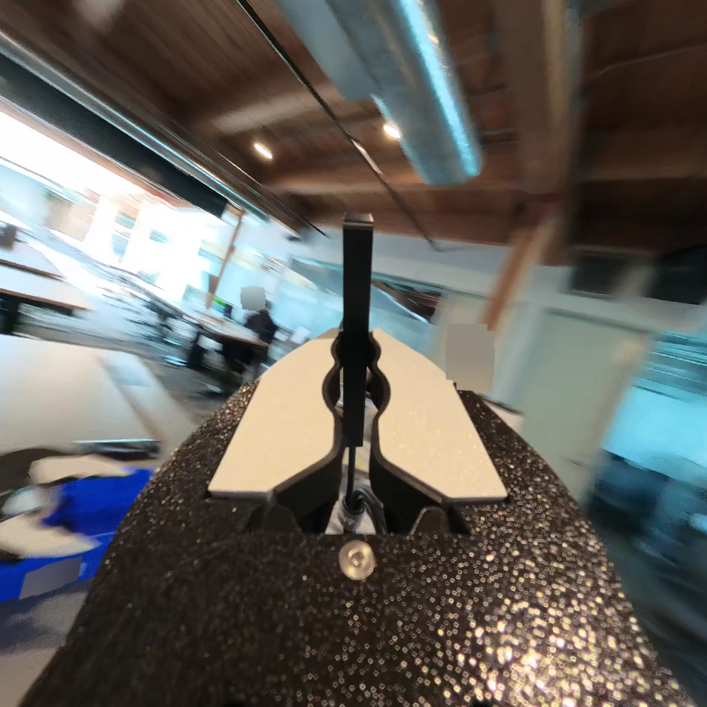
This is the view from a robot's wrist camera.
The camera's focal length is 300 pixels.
relative depth point (289, 141) wrt the black USB hub located at (357, 306):
3.9 m.
depth of point (439, 105):
1.7 m.
range the black USB hub located at (357, 306) to point (680, 154):
3.2 m.
distance camera to point (296, 383):
0.1 m.
point (420, 71) camera range:
1.5 m.
